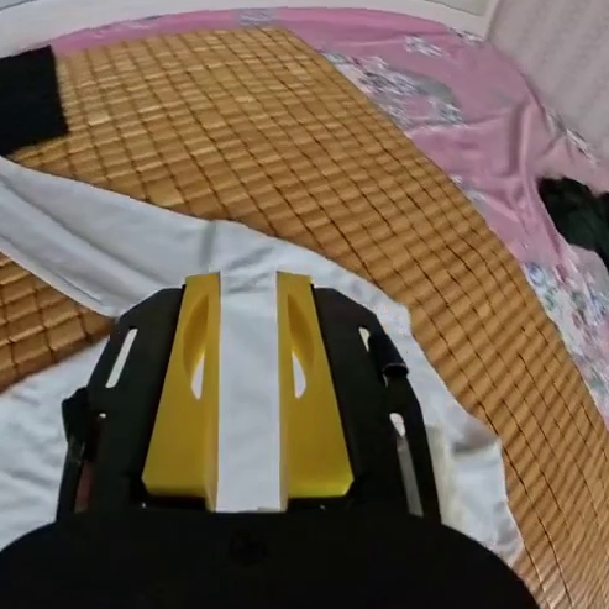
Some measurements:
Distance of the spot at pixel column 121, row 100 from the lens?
The camera is 0.441 meters from the spot at pixel column 121, row 100.
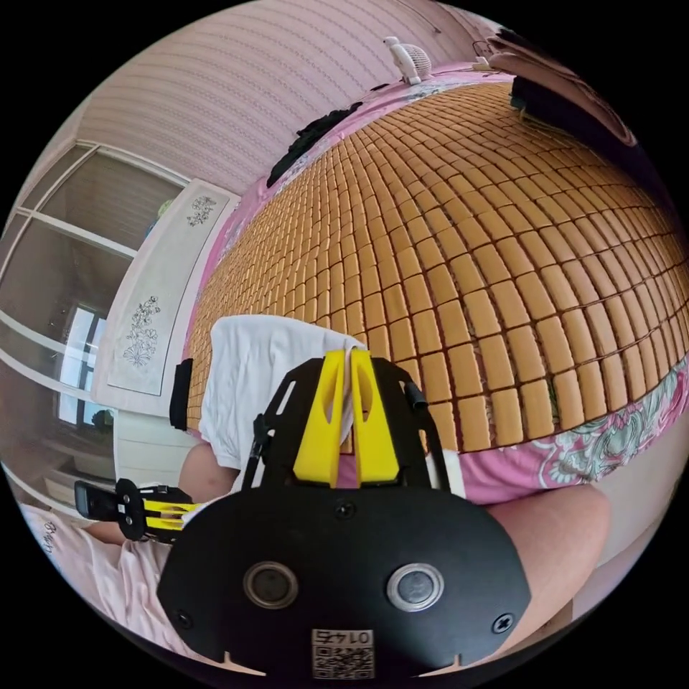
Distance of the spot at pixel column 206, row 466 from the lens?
The camera is 0.429 meters from the spot at pixel column 206, row 466.
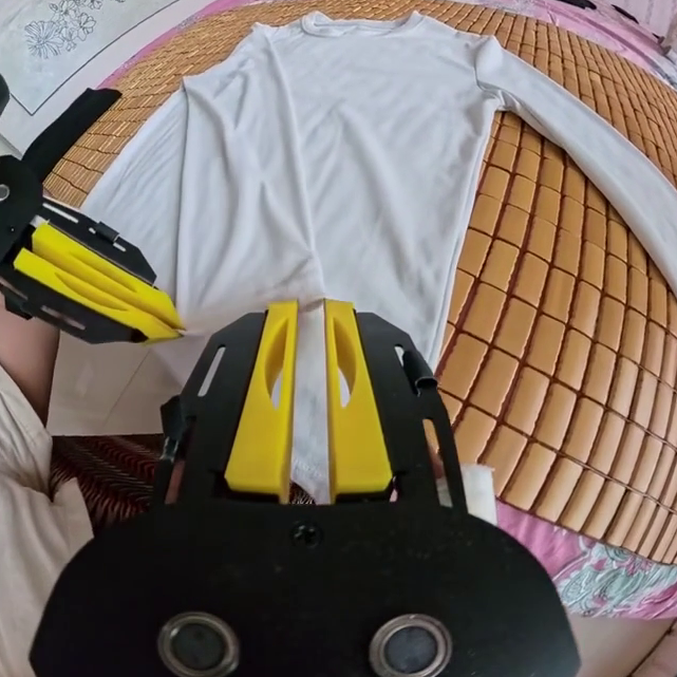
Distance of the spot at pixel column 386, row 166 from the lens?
The camera is 0.237 meters from the spot at pixel column 386, row 166.
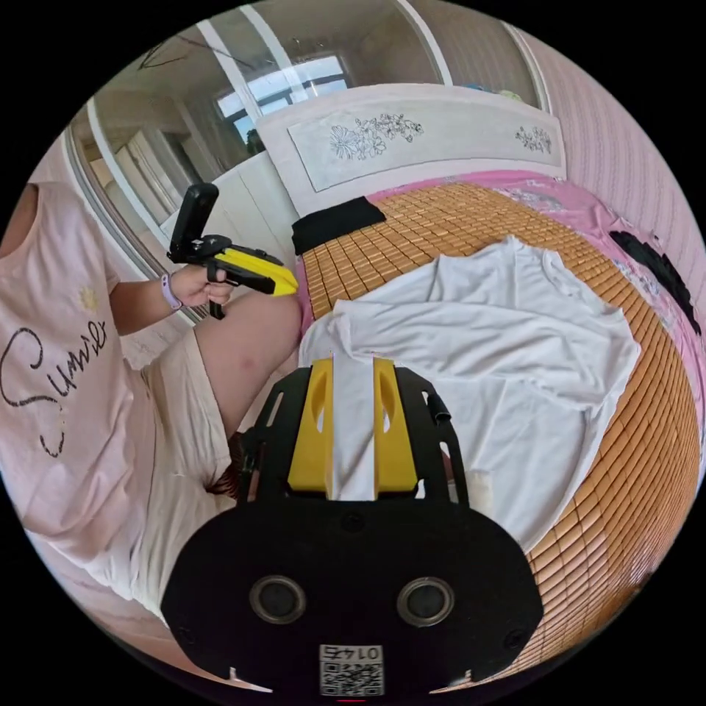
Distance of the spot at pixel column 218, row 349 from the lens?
The camera is 0.326 meters from the spot at pixel column 218, row 349.
